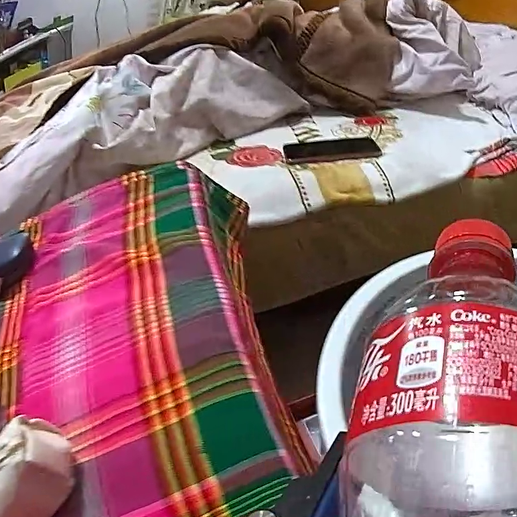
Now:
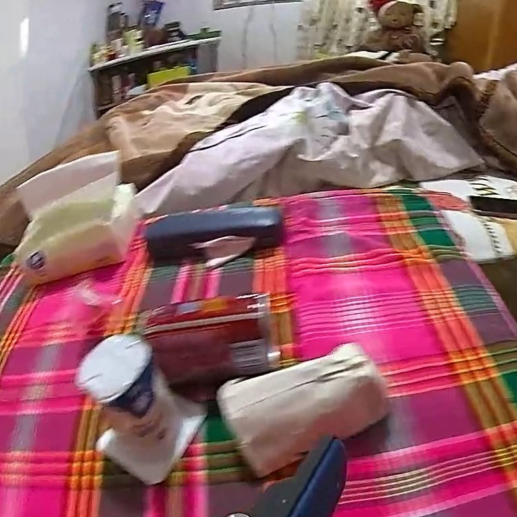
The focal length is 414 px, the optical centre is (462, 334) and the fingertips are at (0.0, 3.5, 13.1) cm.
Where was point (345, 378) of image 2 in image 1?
[9, 466]
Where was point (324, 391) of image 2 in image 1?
out of view
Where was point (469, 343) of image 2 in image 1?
[169, 368]
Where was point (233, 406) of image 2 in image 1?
out of view
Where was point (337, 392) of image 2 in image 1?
[7, 482]
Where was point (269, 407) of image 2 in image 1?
out of view
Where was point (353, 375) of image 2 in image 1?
[13, 461]
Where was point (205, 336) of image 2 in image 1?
out of view
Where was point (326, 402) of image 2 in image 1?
[2, 494]
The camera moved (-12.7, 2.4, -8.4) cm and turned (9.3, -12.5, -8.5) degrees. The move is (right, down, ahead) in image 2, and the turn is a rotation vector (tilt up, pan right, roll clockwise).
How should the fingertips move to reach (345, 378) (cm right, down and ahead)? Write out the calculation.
In image 1: (9, 466)
Lens distortion: too large to triangulate
Depth ~ 20.6 cm
Right of the camera ~ -6.0 cm
Down from the camera ~ 2.3 cm
From the fingertips = (right, down, depth) - fingertips = (-6.0, 2.3, 20.6) - (0.0, 3.5, 13.1) = (-6.0, -1.2, 7.5) cm
Between the fingers? no
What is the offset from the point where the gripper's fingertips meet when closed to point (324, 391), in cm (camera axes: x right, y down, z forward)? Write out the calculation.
In image 1: out of view, so can't triangulate
Depth ~ 20.2 cm
Right of the camera ~ -7.0 cm
Down from the camera ~ 2.9 cm
From the fingertips = (right, down, depth) - fingertips = (-7.0, 2.9, 20.2) - (0.0, 3.5, 13.1) = (-7.0, -0.6, 7.1) cm
Between the fingers? no
